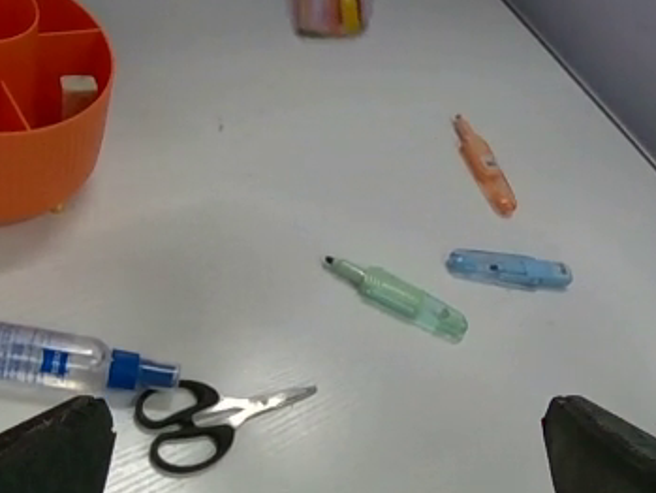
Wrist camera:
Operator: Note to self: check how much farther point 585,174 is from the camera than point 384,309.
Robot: 7.9 inches
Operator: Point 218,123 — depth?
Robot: 23.5 inches
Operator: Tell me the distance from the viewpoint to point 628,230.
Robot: 27.9 inches
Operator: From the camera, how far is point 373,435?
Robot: 18.5 inches
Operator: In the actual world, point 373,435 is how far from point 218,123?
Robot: 11.0 inches
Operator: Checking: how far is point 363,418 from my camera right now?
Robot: 18.7 inches
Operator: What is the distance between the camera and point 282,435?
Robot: 17.6 inches
